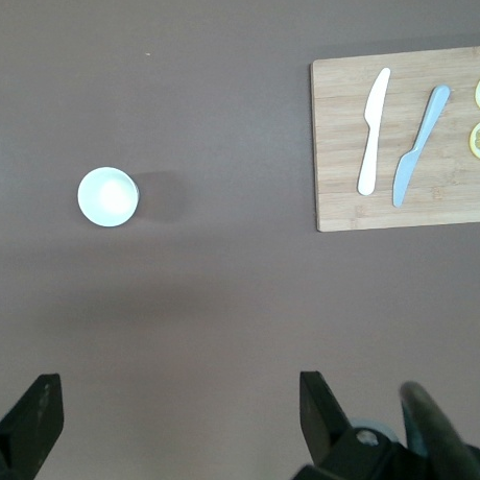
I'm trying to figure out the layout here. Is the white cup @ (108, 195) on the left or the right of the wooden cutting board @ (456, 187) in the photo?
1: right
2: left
2
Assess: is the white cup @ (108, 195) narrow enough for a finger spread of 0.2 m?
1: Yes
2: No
1
